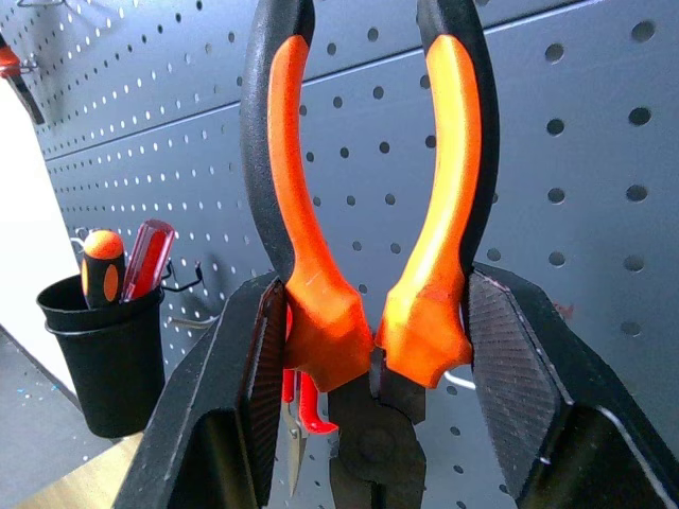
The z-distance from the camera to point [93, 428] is 348 mm.
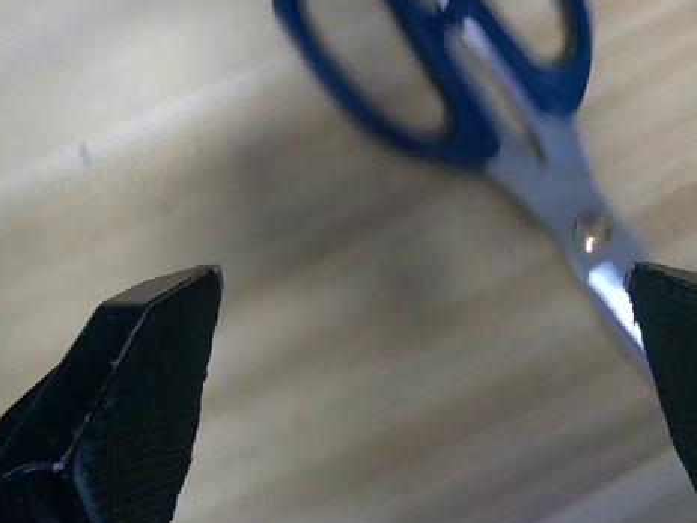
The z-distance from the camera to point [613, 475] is 151 mm.
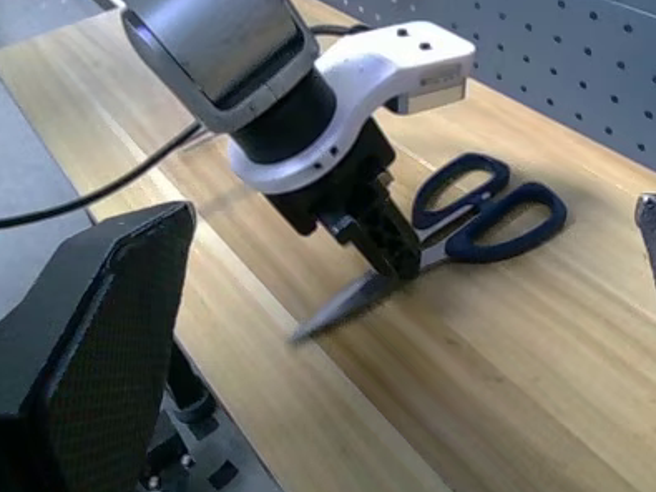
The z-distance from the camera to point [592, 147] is 417 mm.
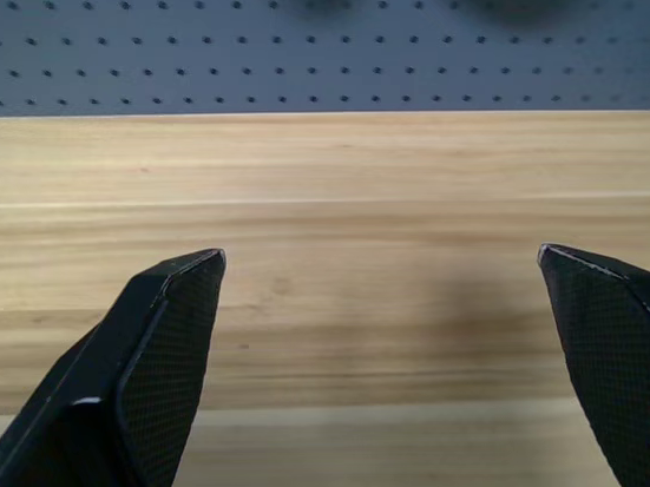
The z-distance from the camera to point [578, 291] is 86 mm.
